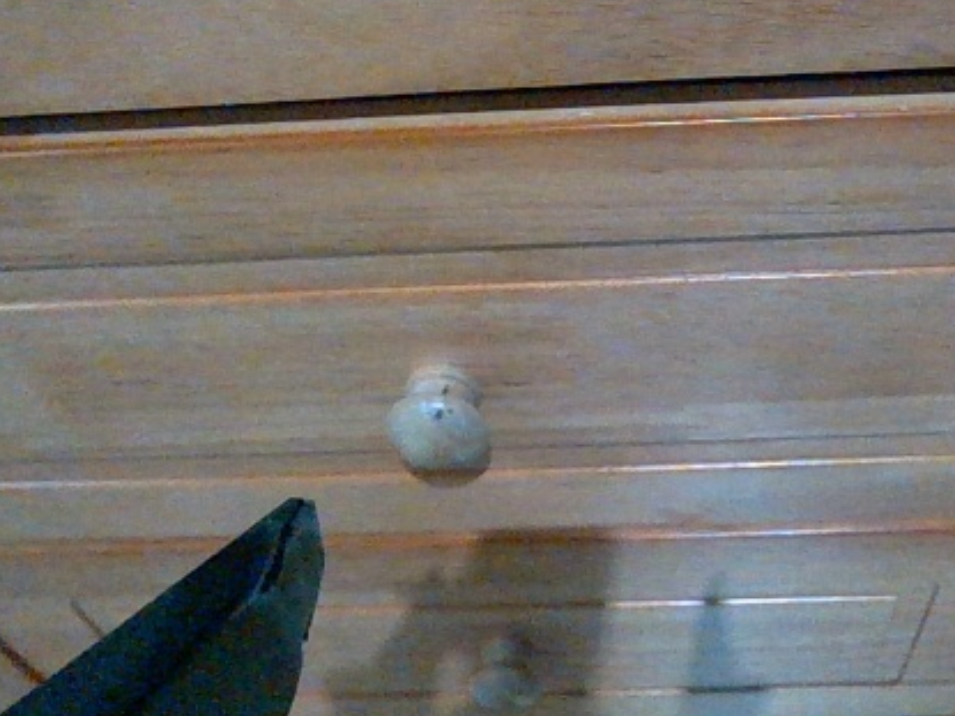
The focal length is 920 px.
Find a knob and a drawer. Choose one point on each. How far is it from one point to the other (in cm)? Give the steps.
Knob: pixel (436, 427), depth ≈ 23.9 cm
Drawer: pixel (742, 337), depth ≈ 22.6 cm
Gap across the image ≈ 8.1 cm
Depth gap = 23.9 - 22.6 = 1.3 cm
Total distance = √(gap across the image² + depth gap²) = √(8.1² + 1.3²) = 8.2 cm
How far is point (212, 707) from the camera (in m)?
0.08
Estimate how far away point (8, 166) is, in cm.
19.4
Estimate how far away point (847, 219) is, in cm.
20.0
